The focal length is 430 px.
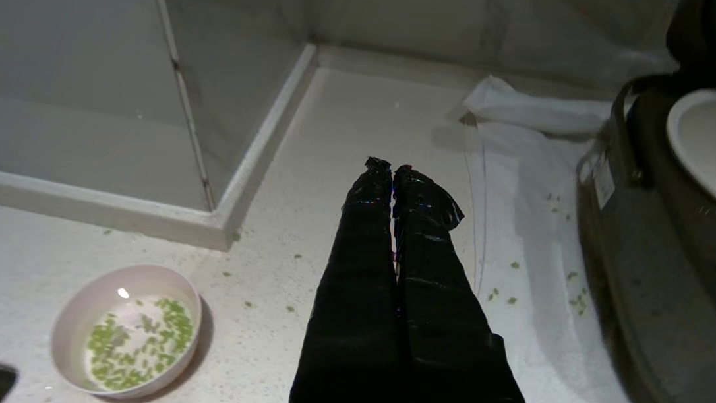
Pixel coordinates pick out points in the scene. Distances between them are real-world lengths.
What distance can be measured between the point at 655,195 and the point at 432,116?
0.378 m

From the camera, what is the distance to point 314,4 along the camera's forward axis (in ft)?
2.353

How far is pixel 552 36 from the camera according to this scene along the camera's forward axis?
2.275 feet

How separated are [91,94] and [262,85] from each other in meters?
0.220

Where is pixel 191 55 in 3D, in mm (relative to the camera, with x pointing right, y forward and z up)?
(-137, 353, 120)

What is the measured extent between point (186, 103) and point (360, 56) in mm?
456

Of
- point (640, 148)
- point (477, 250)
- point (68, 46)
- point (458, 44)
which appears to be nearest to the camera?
point (68, 46)

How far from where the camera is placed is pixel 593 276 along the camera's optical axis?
0.488 m

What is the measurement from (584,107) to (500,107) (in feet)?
0.417

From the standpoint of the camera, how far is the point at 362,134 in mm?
649

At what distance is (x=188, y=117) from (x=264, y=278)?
0.604ft

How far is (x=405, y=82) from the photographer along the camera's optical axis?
76.0cm

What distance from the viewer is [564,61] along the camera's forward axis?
71.8 cm

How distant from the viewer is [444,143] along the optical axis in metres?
0.650

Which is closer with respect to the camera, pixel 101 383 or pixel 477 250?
pixel 101 383

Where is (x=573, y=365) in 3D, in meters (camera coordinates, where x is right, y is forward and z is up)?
(0.209, 0.412, -0.159)

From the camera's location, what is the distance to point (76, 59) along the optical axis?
1.126 ft

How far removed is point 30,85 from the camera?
372mm

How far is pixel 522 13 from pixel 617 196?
0.377 m

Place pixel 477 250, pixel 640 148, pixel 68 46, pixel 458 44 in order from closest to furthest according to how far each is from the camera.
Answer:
pixel 68 46, pixel 640 148, pixel 477 250, pixel 458 44

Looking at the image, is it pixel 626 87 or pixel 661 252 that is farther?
pixel 626 87

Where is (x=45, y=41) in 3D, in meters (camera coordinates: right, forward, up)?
(-0.248, 0.336, 0.127)

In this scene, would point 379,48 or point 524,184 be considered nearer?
point 524,184
